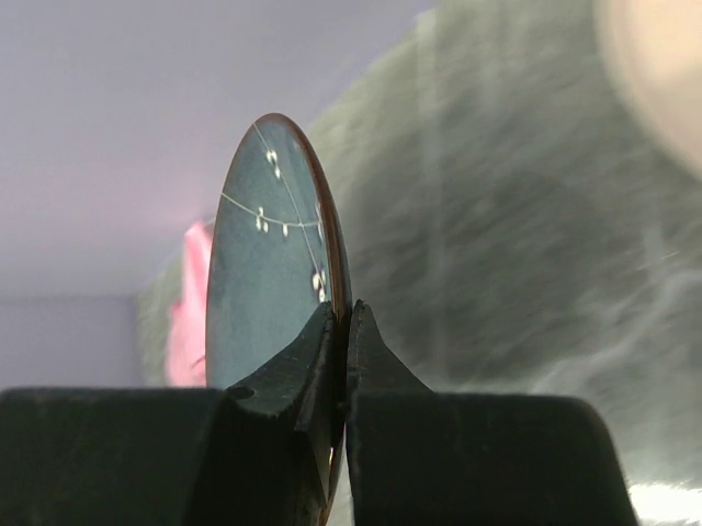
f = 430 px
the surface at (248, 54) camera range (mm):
281
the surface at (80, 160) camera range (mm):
363
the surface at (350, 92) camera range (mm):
324
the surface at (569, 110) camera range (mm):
201
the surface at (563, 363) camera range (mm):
206
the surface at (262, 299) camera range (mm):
240
